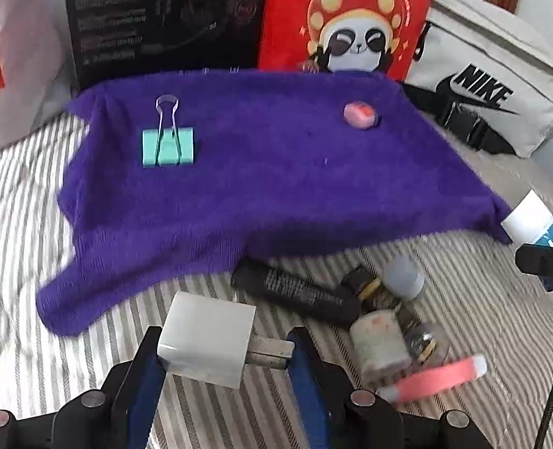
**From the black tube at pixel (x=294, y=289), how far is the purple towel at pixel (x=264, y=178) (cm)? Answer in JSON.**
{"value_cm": 10.3}

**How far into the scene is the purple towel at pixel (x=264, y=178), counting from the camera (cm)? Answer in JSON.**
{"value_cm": 26.0}

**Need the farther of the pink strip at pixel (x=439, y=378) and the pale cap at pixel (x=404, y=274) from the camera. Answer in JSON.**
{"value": "pale cap"}

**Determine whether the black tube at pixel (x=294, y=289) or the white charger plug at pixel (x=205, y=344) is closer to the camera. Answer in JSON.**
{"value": "white charger plug"}

